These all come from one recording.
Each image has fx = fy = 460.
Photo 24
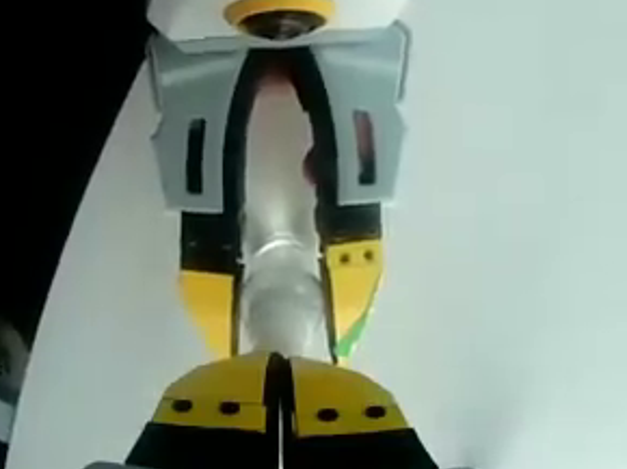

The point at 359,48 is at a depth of 15.1 cm.
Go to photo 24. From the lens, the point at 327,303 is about 17.1 cm away.
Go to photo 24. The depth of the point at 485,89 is 22.5 cm.
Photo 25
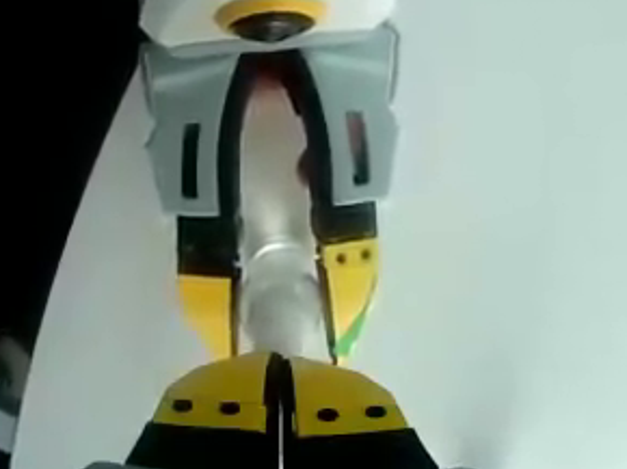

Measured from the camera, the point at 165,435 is 7.9 cm away.
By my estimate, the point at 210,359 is 24.6 cm from the camera.
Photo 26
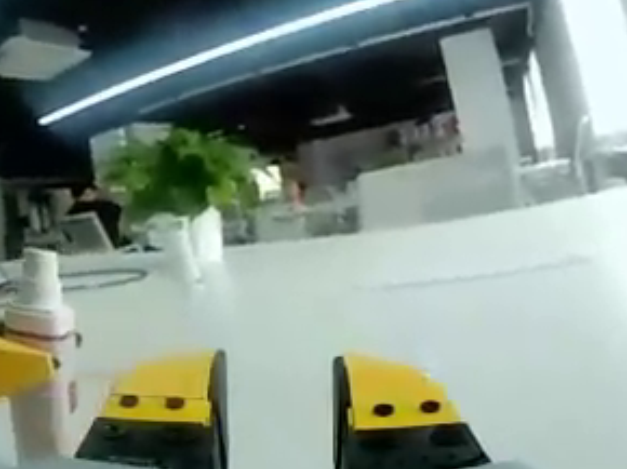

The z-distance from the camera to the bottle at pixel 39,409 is 16.0 cm.
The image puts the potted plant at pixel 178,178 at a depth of 92.1 cm.
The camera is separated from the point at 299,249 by 110.4 cm.
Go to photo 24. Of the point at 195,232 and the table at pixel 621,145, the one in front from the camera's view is the point at 195,232.
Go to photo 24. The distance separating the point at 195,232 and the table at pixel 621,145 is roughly 25.0 cm.
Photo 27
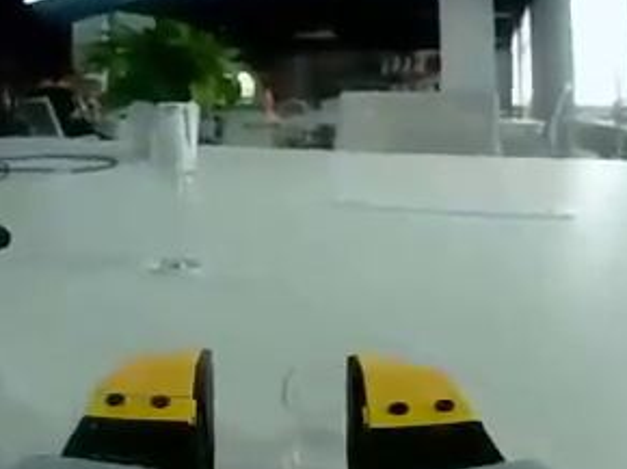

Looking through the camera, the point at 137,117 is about 91.9 cm away.
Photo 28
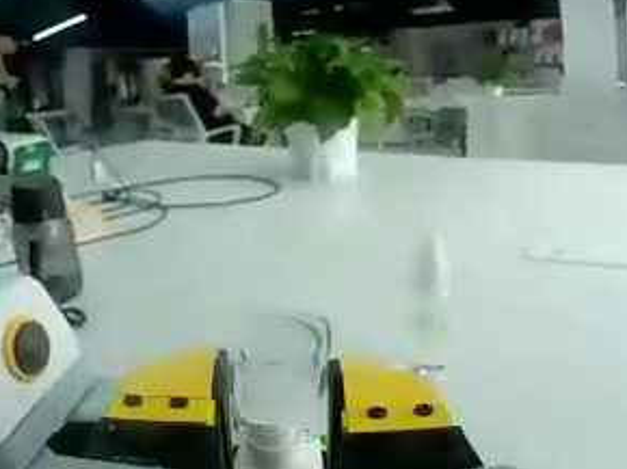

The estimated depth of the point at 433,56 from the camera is 493.1 cm.
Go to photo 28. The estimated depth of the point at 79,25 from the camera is 477.7 cm.
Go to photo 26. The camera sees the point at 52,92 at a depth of 423.4 cm.
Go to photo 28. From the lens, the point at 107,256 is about 59.8 cm away.
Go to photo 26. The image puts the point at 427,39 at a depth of 513.5 cm.
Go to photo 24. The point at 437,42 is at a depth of 21.8 cm.
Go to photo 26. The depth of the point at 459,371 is 27.2 cm.
